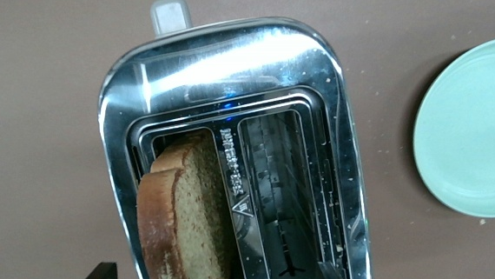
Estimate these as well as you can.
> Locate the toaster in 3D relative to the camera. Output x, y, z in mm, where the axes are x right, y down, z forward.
(11, -34, 190)
